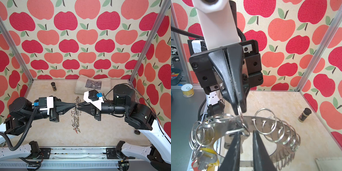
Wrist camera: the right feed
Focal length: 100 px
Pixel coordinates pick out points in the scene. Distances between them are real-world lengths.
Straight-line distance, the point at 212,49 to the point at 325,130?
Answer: 85.7 cm
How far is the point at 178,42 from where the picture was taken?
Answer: 56.0 cm
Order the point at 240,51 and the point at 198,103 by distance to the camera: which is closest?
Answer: The point at 240,51
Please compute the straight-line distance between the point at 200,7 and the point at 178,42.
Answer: 67.2 cm
